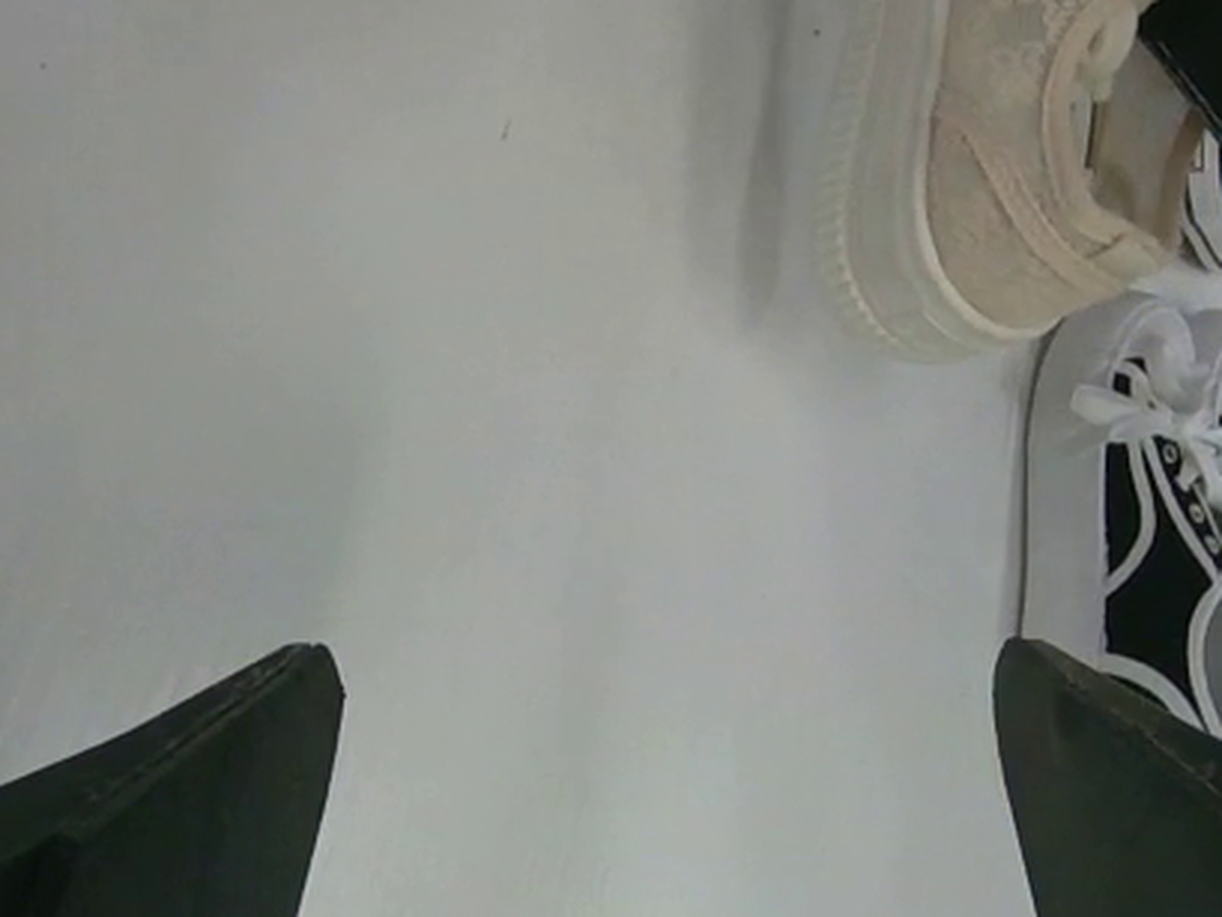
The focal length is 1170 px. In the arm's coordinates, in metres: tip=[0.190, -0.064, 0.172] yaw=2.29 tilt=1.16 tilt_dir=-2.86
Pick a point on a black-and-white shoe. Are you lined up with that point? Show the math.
Black-and-white shoe: pixel (1133, 491)
Where the gripper would land if it went straight down: (180, 666)
Error right in the image ≈ 0.379 m
Error up in the image ≈ 0.071 m
Image right, in the arm's axes = (cos(yaw), sin(yaw)) = (cos(2.29), sin(2.29)) = (-0.659, 0.752)
Image up, in the arm's axes = (-sin(yaw), cos(yaw)) = (-0.752, -0.659)
Move = error right × image right + error up × image up = 0.379 × (-0.659, 0.752) + 0.071 × (-0.752, -0.659) = (-0.303, 0.238) m
Target = tip + move = (0.190, -0.064) + (-0.303, 0.238) = (-0.113, 0.174) m
Length of the move = √((-0.303)² + 0.238²) = 0.385 m
Lined up (within 0.02 m)? 0.385 ≥ 0.02, so no
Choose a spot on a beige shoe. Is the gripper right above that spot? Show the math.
Beige shoe: pixel (1014, 144)
Where the gripper would land if it went straight down: (180, 666)
Error right in the image ≈ 0.169 m
Error up in the image ≈ 0.137 m
Image right, in the arm's axes = (cos(yaw), sin(yaw)) = (cos(2.29), sin(2.29)) = (-0.659, 0.752)
Image up, in the arm's axes = (-sin(yaw), cos(yaw)) = (-0.752, -0.659)
Move = error right × image right + error up × image up = 0.169 × (-0.659, 0.752) + 0.137 × (-0.752, -0.659) = (-0.214, 0.037) m
Target = tip + move = (0.190, -0.064) + (-0.214, 0.037) = (-0.024, -0.027) m
Length of the move = √((-0.214)² + 0.037²) = 0.217 m
Lined up (within 0.02 m)? 0.217 ≥ 0.02, so no
